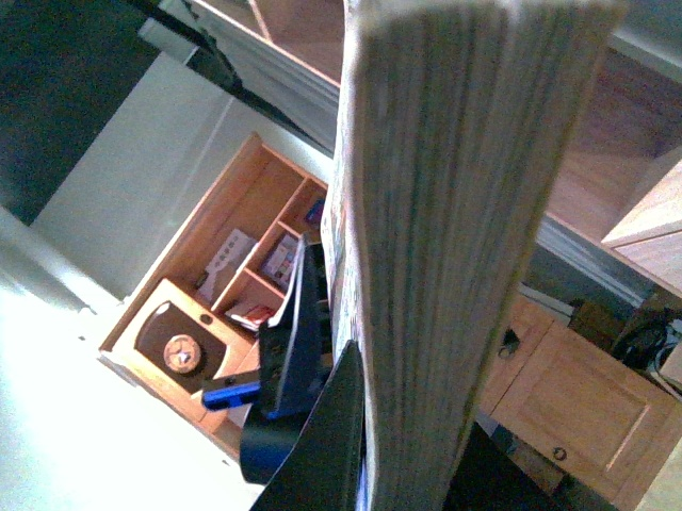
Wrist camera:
From this vantage point, how far off is the point at [487, 299]?
6.1 cm.
Tell me which of the point at [615, 493] and the point at [425, 282] is more distant from the lens.
The point at [615, 493].
I'd like the distance from the camera to the point at [654, 442].
131.0 cm.
